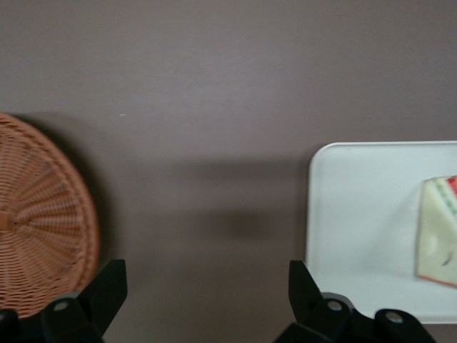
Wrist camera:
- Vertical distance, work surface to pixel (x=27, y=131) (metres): 0.051
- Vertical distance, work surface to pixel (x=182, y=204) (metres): 0.000
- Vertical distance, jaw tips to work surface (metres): 0.215
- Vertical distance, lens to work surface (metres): 0.366
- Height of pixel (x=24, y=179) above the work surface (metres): 0.015
